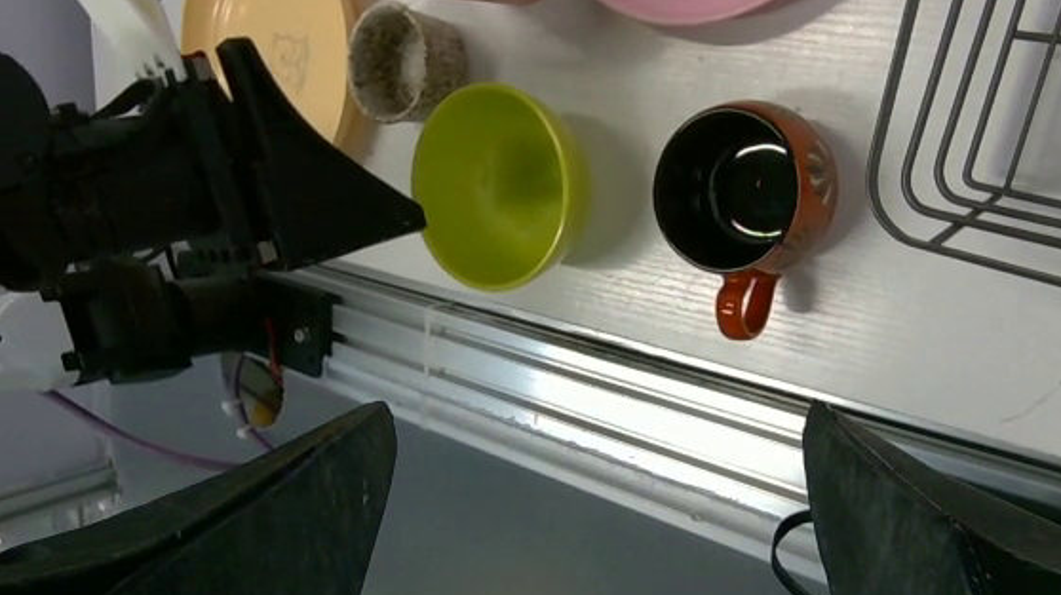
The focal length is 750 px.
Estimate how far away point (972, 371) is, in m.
0.348
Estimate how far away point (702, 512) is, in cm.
43.4
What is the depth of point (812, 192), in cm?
32.2
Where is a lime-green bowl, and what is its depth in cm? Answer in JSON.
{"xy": [499, 166], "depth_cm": 44.8}
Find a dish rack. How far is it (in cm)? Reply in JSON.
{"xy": [1044, 143], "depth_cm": 31.6}
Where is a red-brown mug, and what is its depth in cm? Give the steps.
Location: (748, 175)
Opposite edges: (696, 264), (796, 114)
Size in pixels = √((796 − 696)² + (264 − 114)²) = 180 px
Physical size ≈ 8.0 cm
Distance = focal length × physical size / size in pixels = 750 × 8.0 / 180 = 33.3 cm
